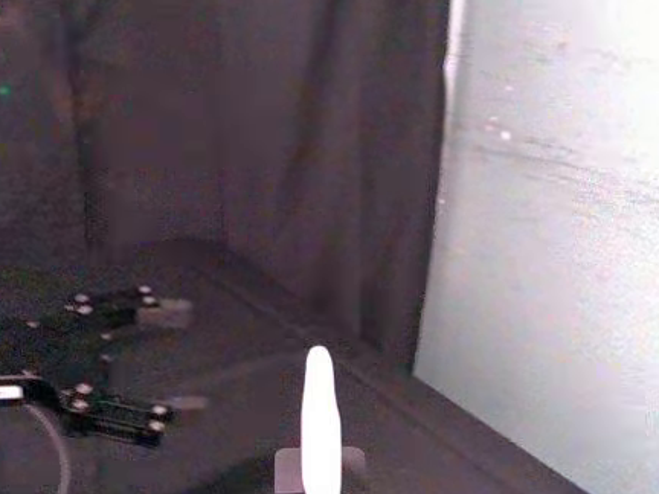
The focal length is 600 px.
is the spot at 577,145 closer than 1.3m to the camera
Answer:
Yep.
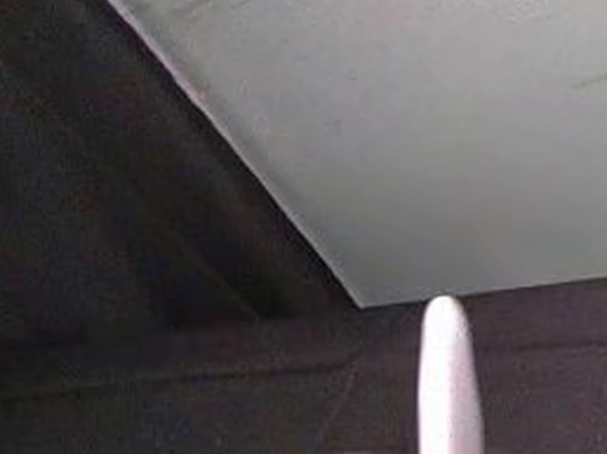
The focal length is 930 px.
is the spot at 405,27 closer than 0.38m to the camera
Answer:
Nope.
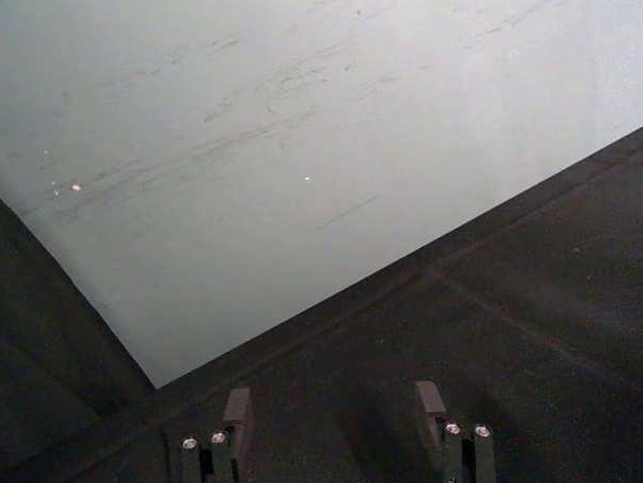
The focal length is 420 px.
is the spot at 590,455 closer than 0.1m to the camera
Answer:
Nope.
